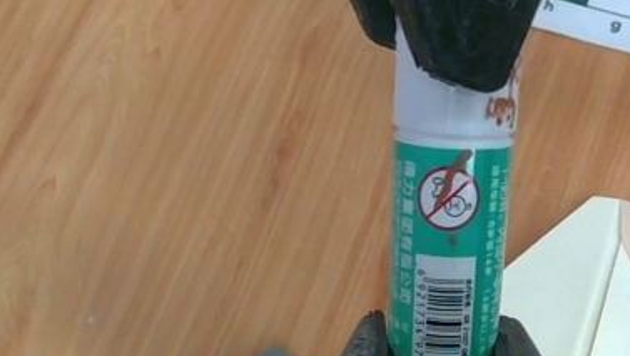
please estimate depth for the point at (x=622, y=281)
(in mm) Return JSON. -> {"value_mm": 324}
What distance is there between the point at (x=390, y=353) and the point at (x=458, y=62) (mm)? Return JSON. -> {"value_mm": 51}
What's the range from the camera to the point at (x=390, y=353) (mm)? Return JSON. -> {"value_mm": 121}
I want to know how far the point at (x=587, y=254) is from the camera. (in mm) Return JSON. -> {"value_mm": 333}
